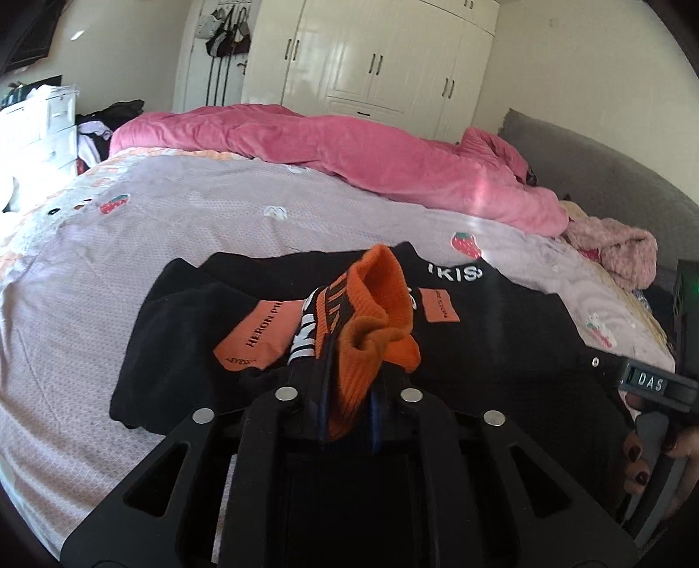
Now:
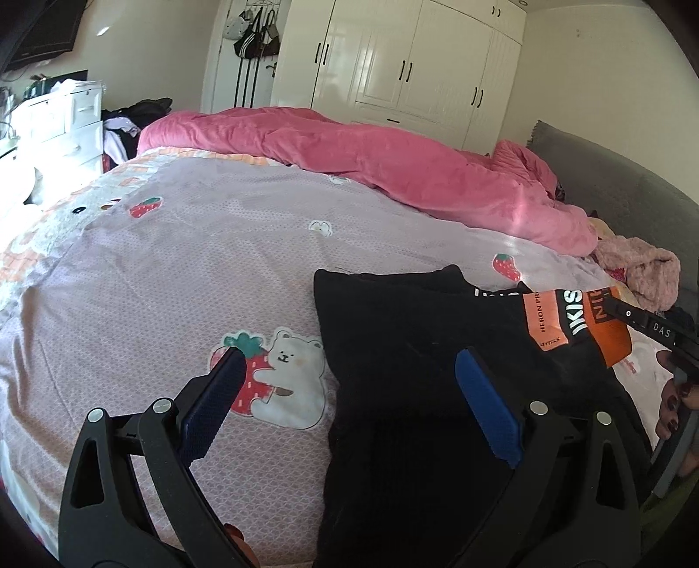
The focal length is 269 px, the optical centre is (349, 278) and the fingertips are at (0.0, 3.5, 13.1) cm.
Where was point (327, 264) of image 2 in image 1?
[278, 245]
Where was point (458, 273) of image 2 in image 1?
[410, 249]
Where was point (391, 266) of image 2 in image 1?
[342, 245]
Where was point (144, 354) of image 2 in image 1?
[108, 332]
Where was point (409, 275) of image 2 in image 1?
[359, 252]
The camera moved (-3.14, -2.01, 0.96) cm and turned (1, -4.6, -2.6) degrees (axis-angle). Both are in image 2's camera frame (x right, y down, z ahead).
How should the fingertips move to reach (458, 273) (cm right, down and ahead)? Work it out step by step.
Same point in image 1: (410, 249)
Lens distortion: too large to triangulate
Estimated depth ≈ 32.1 cm
Right of the camera ≈ 13.7 cm
Down from the camera ≈ -0.6 cm
From the fingertips = (right, down, depth) - fingertips = (13.7, -0.6, 32.1) - (0.0, 3.5, 13.1) = (13.7, -4.1, 19.0) cm
Between the fingers? no
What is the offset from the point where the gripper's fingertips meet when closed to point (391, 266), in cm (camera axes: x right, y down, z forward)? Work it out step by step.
Same point in image 1: (342, 245)
Lens distortion: small
Corrected for the turn = (342, 245) rotated by (-1, 4.6, 2.6) degrees = (365, 250)
Shift in x = 365 - 391 = -26 px
Pixels from centre = 365 - 349 = 16 px
Depth = (focal length · move right - pixels from centre · move ahead) / shift = (269 · (-3.14) - 16 · 0.96) / (-26) = (-844.66 - 15.36) / (-26) = -860.02 / (-26) = 33.1 cm
Right of the camera = (x - centre x) · depth / focal length = (391 - 349) · 33.1 / 269 = 5.2 cm
Down from the camera = (y - centre y) · depth / focal length = (266 - 278) · 33.1 / 269 = -1.5 cm
From the fingertips = (right, down, depth) - fingertips = (5.2, -1.5, 33.1) - (0.0, 3.5, 13.1) = (5.2, -5.0, 20.0) cm
Between the fingers? no
